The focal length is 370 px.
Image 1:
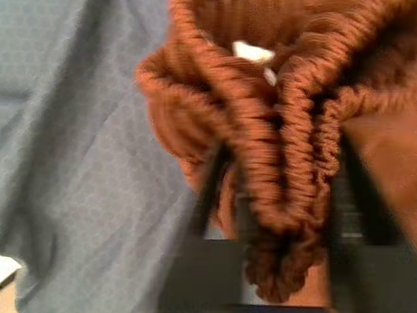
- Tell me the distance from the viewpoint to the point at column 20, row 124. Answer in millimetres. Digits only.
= 197
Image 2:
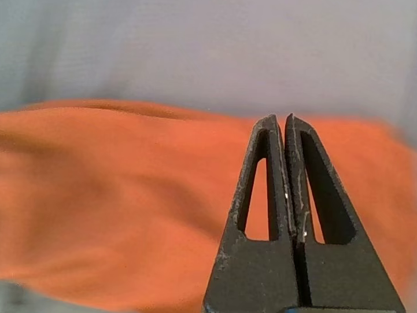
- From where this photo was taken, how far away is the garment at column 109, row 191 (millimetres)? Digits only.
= 352
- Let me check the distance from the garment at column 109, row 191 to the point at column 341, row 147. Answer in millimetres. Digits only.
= 230
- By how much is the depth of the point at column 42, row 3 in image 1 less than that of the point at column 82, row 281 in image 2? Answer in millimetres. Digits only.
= 121
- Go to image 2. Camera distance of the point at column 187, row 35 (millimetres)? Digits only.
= 412
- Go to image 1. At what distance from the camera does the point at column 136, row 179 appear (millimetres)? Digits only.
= 208
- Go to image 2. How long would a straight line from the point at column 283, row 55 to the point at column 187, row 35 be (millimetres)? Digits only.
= 109
